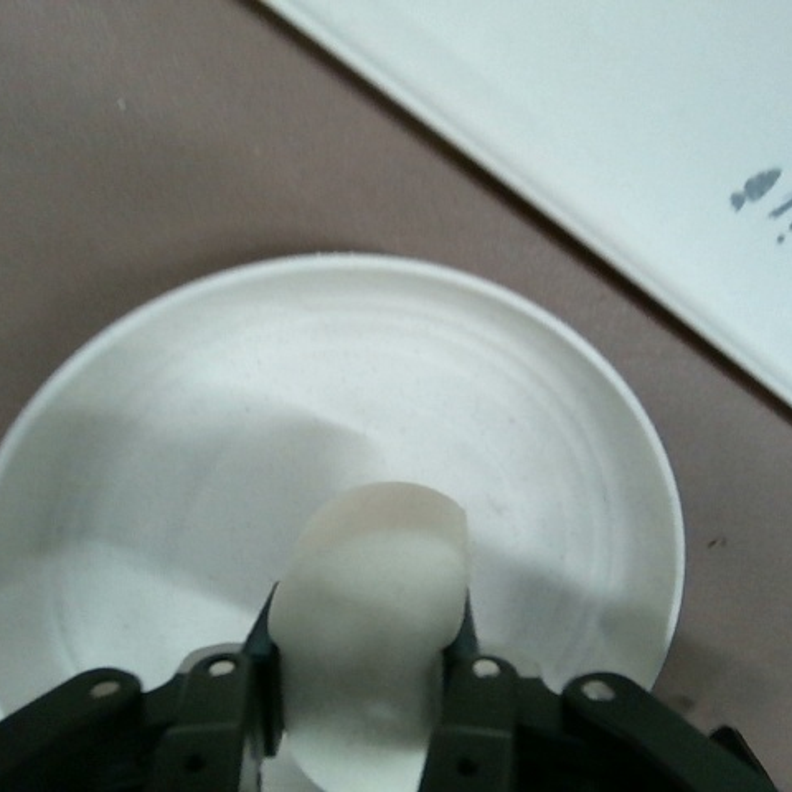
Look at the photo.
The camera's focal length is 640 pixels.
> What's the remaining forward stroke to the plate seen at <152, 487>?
Only counting the approach direction, the plate seen at <152, 487> is forward of the fingertip plane by 16 millimetres.
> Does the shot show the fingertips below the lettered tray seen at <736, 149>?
Yes.
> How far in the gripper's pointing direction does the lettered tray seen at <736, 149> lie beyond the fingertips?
Projected onto the approach axis, the distance from the fingertips to the lettered tray seen at <736, 149> comes to 25 millimetres.
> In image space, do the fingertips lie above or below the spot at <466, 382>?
The fingertips appear below the spot at <466, 382> in the camera image.
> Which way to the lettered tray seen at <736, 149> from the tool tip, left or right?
For alignment with the lettered tray seen at <736, 149>, the direction of travel is right.
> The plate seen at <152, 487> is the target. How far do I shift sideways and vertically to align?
For the TCP to aim directly at the plate seen at <152, 487>, the required in-plane correction is 61 millimetres left and 38 millimetres up.
